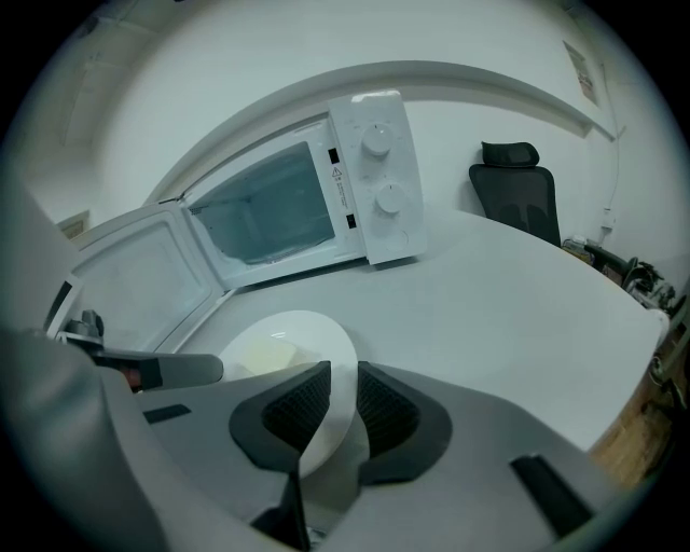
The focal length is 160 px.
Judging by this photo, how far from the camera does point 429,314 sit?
0.16 meters

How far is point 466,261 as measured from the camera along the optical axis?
0.22m

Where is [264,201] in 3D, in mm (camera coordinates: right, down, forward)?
(-262, -256, 464)

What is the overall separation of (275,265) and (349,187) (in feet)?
0.64

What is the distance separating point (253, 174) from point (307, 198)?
0.774 feet

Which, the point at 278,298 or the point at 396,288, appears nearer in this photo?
the point at 396,288

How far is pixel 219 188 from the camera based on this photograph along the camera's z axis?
0.23 metres

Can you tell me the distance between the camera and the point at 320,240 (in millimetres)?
351

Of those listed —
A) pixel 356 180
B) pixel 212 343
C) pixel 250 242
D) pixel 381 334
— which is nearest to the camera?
pixel 381 334

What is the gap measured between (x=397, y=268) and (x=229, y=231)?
0.43 m

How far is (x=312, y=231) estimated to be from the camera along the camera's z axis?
19.25 inches

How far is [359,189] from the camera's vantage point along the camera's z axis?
0.20 meters

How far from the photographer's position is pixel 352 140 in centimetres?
16.6

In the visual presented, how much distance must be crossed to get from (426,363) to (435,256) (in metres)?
0.20

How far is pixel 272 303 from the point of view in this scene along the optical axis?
27.3cm

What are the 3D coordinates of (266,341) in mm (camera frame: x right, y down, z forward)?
(-73, 57, 138)

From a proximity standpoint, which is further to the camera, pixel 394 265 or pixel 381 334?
pixel 394 265

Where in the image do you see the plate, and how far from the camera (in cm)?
(286, 335), 14.6 cm
